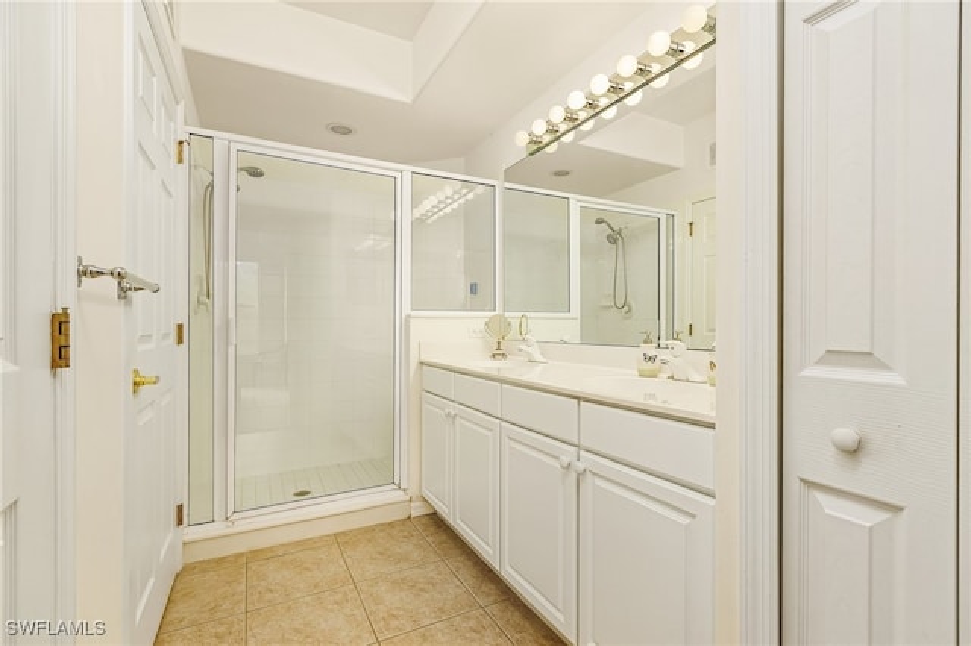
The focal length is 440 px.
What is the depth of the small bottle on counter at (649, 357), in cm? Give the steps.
Opposite edges: (648, 331), (648, 377)
Real span ≈ 17.9 cm
Span in pixels = 377 − 331 = 46 px
Distance from the camera = focal length × real span / span in pixels = 440 × 17.9 / 46 = 171.2 cm
